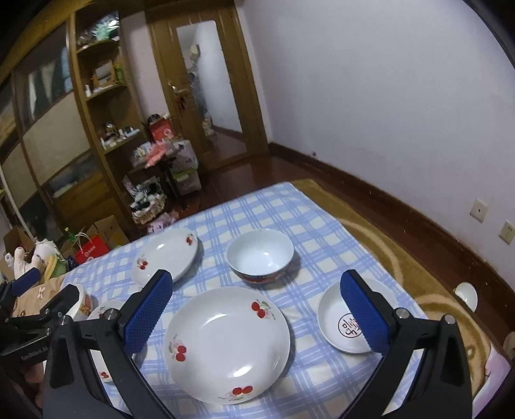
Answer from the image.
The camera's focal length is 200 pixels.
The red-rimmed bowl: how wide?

11.2 cm.

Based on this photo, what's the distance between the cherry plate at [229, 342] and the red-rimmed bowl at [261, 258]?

16.7 cm.

